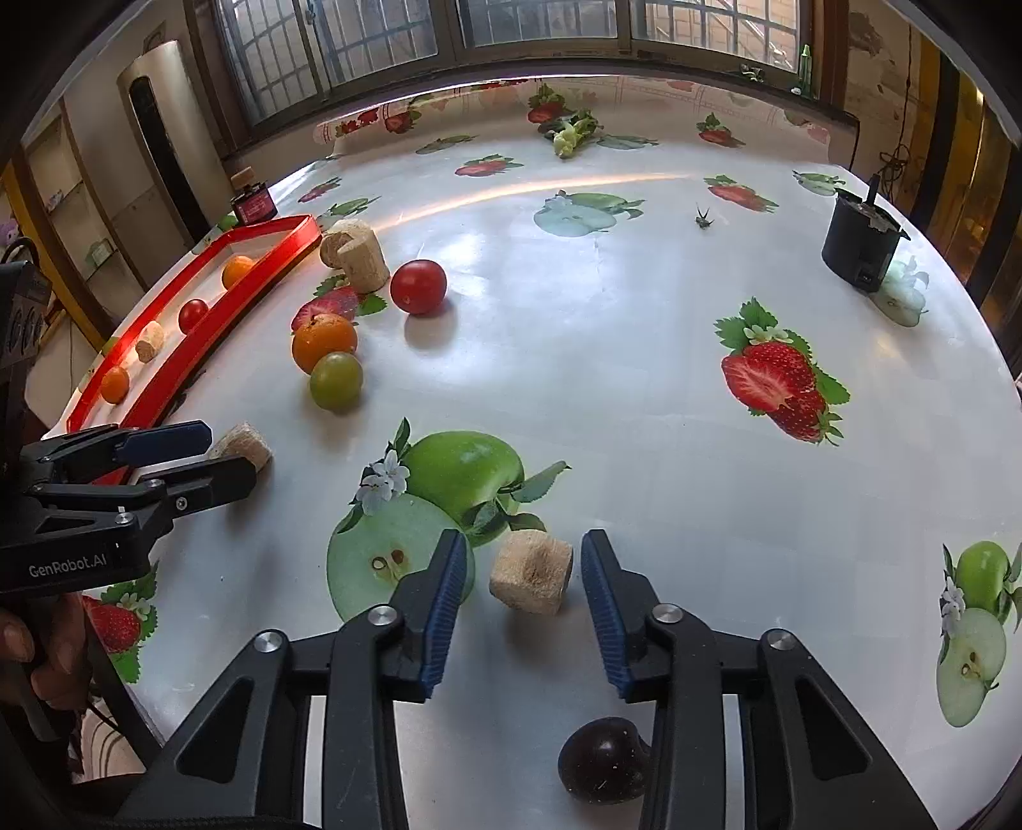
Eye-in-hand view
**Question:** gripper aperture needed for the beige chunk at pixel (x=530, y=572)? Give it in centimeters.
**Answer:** 2.2 centimetres

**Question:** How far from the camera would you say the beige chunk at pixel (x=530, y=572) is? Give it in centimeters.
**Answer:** 10.4 centimetres

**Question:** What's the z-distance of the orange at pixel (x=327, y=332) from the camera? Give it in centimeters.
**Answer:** 17.2 centimetres

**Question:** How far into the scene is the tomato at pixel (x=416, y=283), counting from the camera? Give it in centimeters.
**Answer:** 19.2 centimetres

